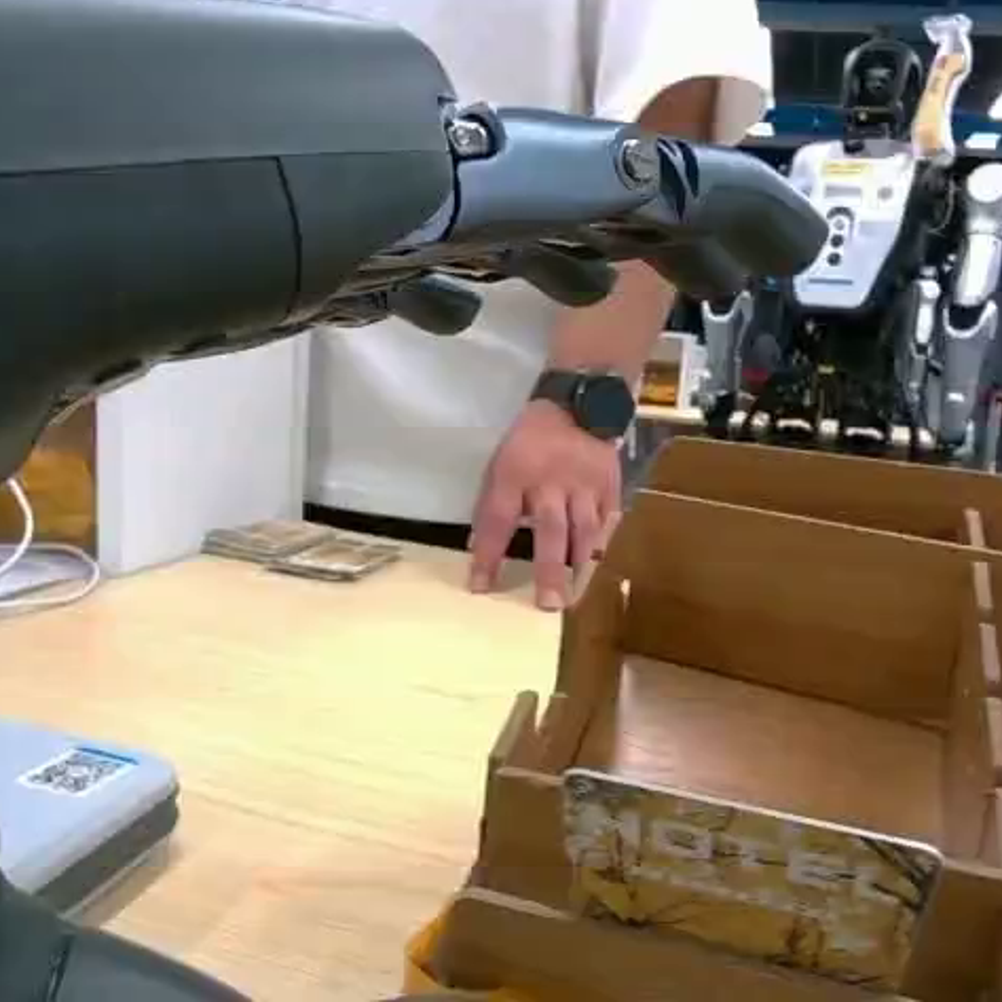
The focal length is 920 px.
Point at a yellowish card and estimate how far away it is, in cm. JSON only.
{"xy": [793, 891], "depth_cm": 13.9}
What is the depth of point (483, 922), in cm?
16.3
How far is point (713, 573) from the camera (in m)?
0.27
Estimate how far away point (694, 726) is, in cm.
25.6
